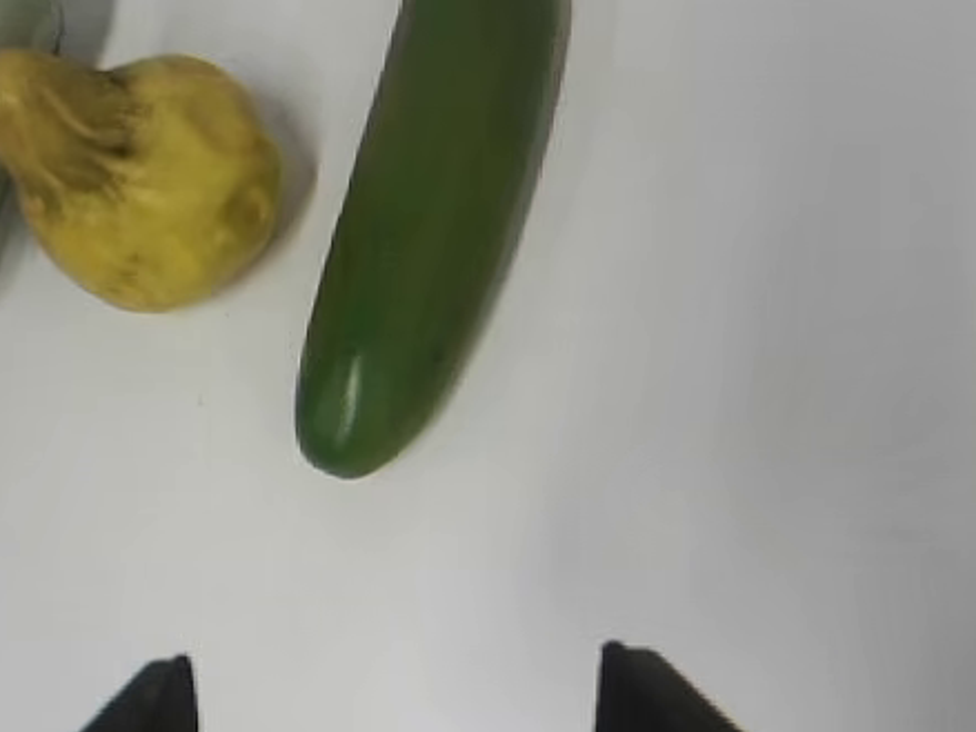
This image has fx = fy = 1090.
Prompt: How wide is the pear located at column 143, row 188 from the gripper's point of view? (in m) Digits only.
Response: 0.070

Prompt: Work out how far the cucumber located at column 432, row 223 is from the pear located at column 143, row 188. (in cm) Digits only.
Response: 7.7

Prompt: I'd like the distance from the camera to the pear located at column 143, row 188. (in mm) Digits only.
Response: 290

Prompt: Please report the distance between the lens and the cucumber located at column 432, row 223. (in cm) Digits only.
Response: 29.2

